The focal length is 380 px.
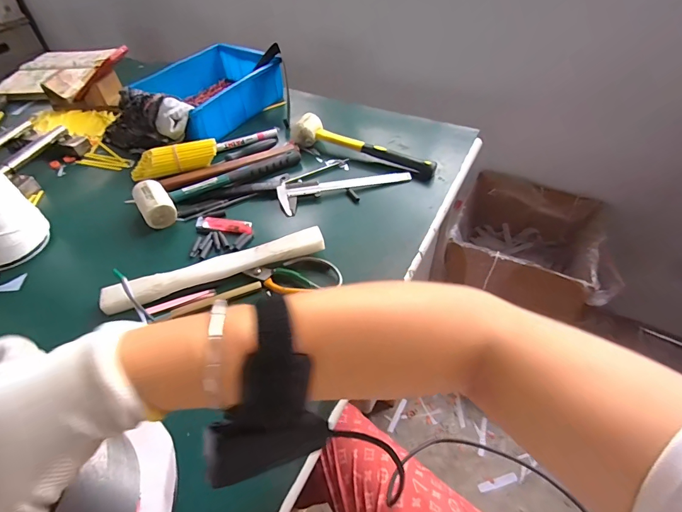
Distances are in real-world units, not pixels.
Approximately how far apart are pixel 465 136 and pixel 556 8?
0.613 metres

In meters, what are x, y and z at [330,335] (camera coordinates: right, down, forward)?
(-0.006, 0.043, 0.207)

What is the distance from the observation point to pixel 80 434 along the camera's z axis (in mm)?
163

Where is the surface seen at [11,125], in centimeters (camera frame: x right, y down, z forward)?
(-76.9, -30.5, 88.7)

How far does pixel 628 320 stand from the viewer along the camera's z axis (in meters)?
1.326

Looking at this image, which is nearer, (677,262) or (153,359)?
(153,359)

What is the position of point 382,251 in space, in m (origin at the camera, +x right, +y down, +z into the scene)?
(0.069, -0.007, 0.637)

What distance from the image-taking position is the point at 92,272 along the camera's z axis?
56.5 centimetres

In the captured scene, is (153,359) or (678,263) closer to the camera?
(153,359)

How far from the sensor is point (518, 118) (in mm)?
1347

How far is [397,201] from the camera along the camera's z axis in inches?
25.83

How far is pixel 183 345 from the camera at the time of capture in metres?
0.181

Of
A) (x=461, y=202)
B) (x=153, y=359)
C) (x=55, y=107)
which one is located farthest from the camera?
(x=461, y=202)

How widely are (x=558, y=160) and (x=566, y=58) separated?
1.069 feet

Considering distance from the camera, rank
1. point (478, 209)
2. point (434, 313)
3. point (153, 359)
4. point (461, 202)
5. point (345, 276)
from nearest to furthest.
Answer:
point (153, 359), point (434, 313), point (345, 276), point (461, 202), point (478, 209)

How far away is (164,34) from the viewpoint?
1766 mm

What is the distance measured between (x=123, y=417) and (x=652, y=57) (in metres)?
1.334

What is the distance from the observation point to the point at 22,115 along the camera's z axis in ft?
3.001

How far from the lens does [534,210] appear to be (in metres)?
1.208

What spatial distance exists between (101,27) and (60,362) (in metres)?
2.303

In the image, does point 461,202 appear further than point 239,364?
Yes

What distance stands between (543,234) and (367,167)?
31.65 inches

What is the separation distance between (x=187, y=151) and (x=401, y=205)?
15.51 inches
